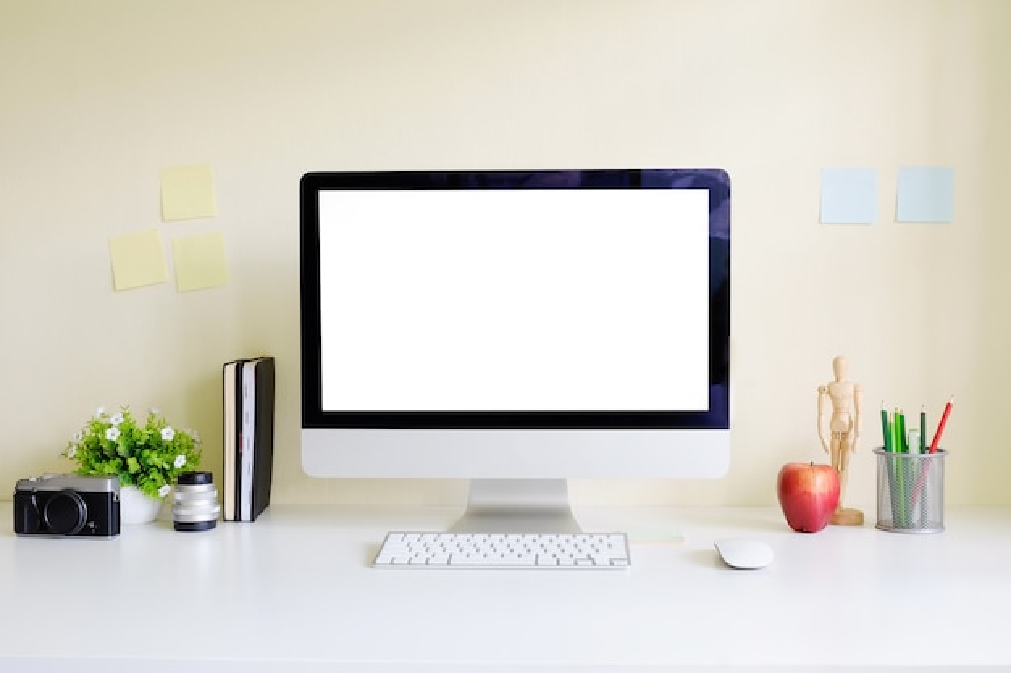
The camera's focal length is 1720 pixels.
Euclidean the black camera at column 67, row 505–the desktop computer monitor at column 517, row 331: 0.6 m
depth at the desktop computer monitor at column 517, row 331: 2.1 m
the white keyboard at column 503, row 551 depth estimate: 1.9 m
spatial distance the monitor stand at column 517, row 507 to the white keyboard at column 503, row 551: 0.2 m
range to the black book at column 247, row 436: 2.2 m
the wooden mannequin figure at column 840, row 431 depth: 2.2 m
